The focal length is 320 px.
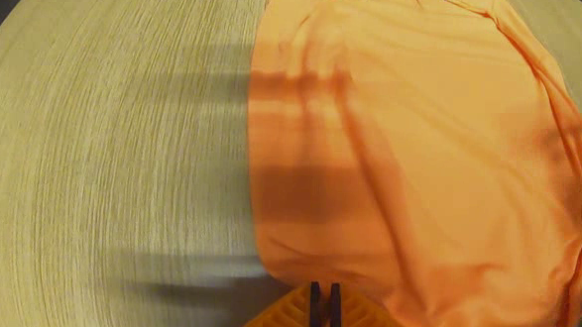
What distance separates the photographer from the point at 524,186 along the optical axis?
0.649ft

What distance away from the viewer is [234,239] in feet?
0.598

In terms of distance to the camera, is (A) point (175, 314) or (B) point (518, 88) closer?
(A) point (175, 314)

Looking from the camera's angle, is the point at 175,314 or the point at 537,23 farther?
the point at 537,23

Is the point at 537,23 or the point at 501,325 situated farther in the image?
the point at 537,23

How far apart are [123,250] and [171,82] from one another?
139mm

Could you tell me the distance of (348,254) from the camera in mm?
177

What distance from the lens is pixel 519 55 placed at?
25.0cm

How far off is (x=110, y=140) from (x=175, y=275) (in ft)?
0.381

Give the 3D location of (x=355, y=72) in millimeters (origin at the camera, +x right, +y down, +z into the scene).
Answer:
(48, -78, 228)

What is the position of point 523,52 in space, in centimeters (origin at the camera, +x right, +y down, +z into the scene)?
(24.4, -13.6, 25.0)

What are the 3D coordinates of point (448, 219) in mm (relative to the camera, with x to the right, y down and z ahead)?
(102, 43, 186)

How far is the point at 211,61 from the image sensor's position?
22.9 centimetres

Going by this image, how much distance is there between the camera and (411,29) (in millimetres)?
253

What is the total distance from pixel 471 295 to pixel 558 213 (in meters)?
0.118

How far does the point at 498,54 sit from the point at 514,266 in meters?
0.227

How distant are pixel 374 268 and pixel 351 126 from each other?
105 millimetres

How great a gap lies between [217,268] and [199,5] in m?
0.251

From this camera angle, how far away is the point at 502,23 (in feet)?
0.875

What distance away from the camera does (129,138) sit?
204mm

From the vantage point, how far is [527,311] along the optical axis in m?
0.158
